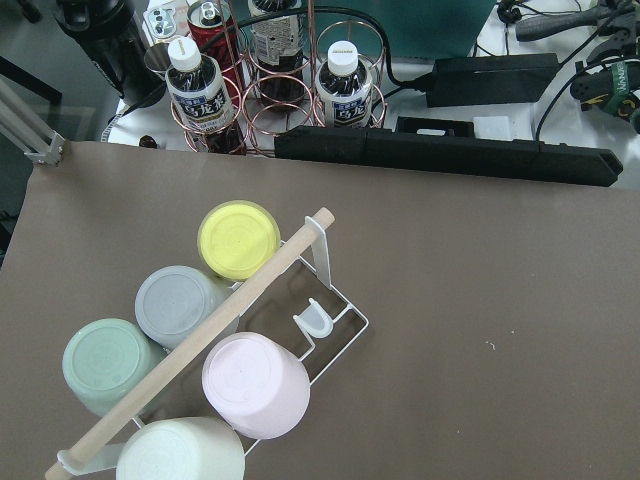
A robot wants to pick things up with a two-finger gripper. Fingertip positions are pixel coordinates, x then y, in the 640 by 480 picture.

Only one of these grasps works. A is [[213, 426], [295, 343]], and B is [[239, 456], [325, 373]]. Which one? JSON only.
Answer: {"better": "A", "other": "slips"}

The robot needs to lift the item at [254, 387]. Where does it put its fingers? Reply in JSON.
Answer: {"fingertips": [[219, 431], [293, 341]]}

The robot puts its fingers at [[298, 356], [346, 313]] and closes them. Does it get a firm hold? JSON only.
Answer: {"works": true}

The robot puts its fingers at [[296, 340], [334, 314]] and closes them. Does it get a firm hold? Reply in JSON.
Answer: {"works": true}

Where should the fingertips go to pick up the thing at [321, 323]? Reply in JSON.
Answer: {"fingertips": [[296, 346], [335, 307]]}

